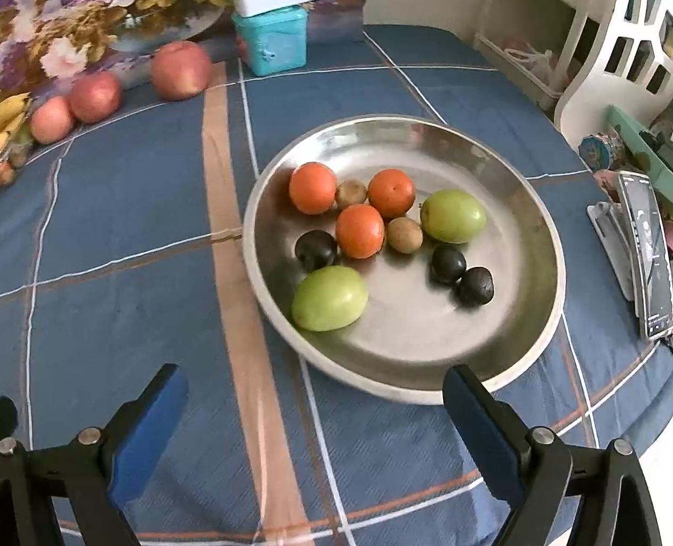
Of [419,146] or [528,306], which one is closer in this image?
[528,306]

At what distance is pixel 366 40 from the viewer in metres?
0.410

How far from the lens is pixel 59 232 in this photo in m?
0.235

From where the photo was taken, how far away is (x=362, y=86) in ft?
1.109

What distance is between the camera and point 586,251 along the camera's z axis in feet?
0.817

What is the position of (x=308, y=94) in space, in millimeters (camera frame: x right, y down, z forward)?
(-28, -197, 323)

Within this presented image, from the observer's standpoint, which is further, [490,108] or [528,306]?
[490,108]

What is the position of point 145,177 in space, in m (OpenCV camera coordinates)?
(-0.179, -0.092, 0.263)

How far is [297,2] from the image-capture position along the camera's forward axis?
28.1 cm

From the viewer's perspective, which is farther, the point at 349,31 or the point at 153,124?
the point at 349,31

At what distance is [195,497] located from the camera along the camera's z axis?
151mm

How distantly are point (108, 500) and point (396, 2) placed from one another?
65.8 cm

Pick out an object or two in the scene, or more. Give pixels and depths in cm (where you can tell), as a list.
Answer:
- round metal plate [518, 208]: 24.2 cm
- stand [614, 250]

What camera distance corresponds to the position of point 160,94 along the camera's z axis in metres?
0.312

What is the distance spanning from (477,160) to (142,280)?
29.4 centimetres

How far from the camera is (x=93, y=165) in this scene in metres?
0.273

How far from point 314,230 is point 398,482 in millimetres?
182

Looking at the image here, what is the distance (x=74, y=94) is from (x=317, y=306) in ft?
1.399
